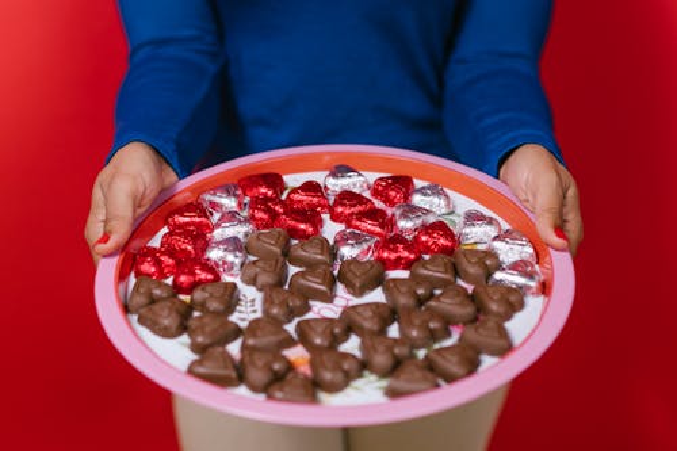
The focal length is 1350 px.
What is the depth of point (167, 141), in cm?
107.9
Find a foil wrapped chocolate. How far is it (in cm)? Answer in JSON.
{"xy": [520, 276], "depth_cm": 96.0}
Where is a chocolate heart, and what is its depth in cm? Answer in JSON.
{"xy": [410, 379], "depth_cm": 86.3}
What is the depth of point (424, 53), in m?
1.194
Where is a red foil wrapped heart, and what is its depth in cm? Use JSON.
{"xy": [299, 224], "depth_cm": 102.2}
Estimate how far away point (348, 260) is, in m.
0.974
